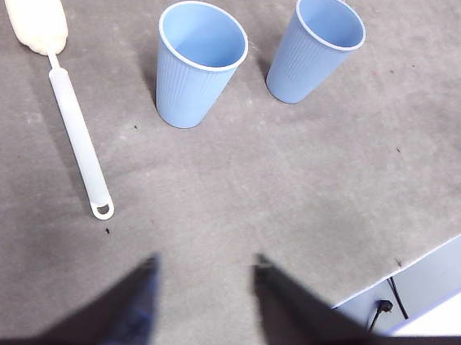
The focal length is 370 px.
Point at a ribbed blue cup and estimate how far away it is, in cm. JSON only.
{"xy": [325, 30], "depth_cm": 42.1}
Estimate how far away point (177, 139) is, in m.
0.410
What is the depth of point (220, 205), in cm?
38.9
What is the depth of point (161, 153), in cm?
39.5
